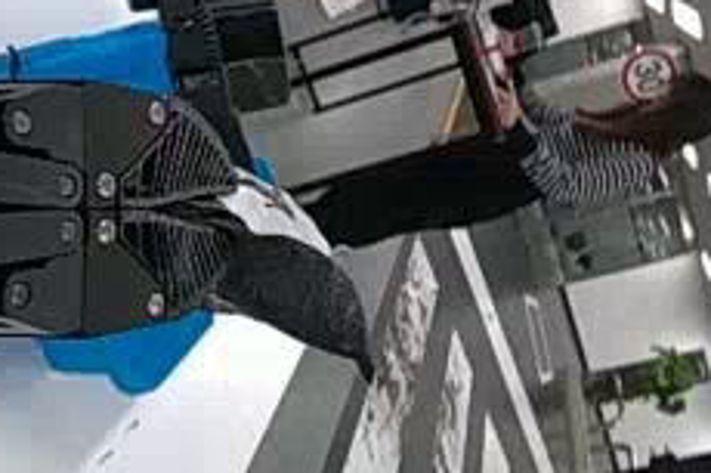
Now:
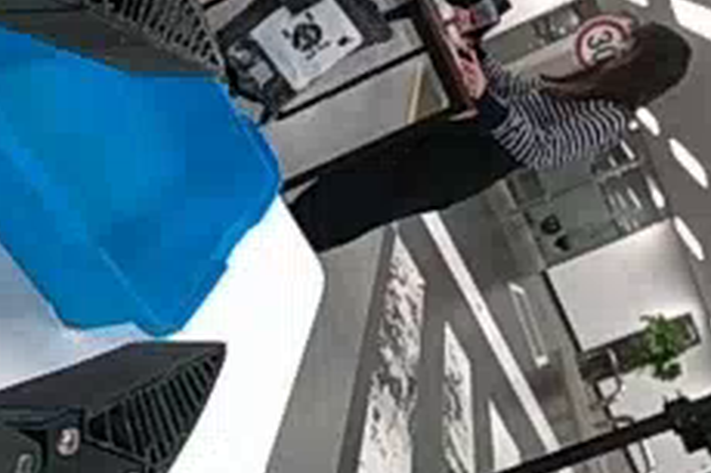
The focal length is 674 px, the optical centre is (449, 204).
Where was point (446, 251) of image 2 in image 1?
[465, 259]
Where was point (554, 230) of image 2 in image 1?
[579, 246]
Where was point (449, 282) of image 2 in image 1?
[464, 290]
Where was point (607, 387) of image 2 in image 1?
[609, 412]
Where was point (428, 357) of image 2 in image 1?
[430, 362]
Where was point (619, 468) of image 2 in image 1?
out of view
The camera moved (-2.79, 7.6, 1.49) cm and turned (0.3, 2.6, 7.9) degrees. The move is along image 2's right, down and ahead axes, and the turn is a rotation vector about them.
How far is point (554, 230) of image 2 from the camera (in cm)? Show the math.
Same point in image 1: (579, 246)
Lens distortion: small
With the camera's turn undone = (579, 246) rotated by (-0.3, -2.6, -7.9) degrees = (552, 233)
Shift in y = 233 − 230 = 3 px, too small to triangulate
Depth by eye ≈ 686.3 cm
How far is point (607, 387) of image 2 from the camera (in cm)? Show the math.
Same point in image 1: (609, 412)
Lens distortion: small
With the camera's turn undone = (609, 412) rotated by (-0.3, -2.6, -7.9) degrees = (604, 392)
Shift in y = 392 − 387 = 5 px, too small to triangulate
Depth by eye ≈ 682.5 cm
